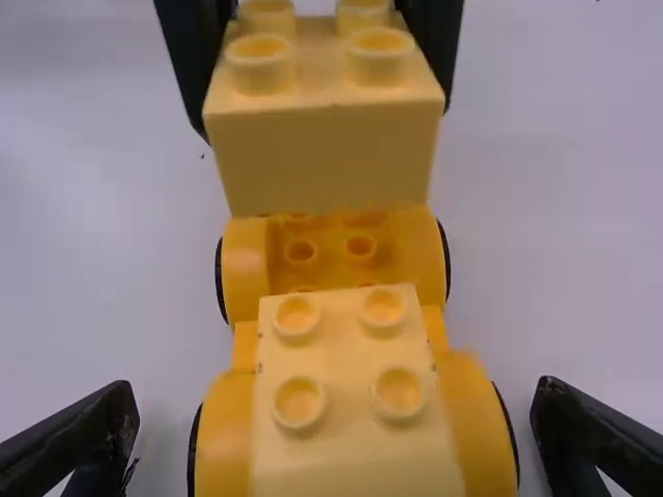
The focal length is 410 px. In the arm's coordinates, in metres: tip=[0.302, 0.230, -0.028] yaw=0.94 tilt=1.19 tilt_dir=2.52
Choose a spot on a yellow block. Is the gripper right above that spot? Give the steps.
Yellow block: at (357, 436)
Where the gripper would land: (335, 402)
Gap right in the image ≈ 0.004 m
Gap up in the image ≈ -0.016 m
Image right, in the arm's axes = (cos(yaw), sin(yaw)) = (cos(0.94), sin(0.94)) = (0.590, 0.808)
Image up, in the arm's axes = (-sin(yaw), cos(yaw)) = (-0.808, 0.590)
Move = gap right × image right + gap up × image up = 0.004 × (0.590, 0.808) + (-0.016) × (-0.808, 0.590) = (0.015, -0.006) m
Target = tip + move = (0.302, 0.230) + (0.015, -0.006) = (0.317, 0.224) m
Distance to move = √(0.015² + (-0.006)²) = 0.016 m
Lined up (within 0.02 m)? 0.016 < 0.02, so yes
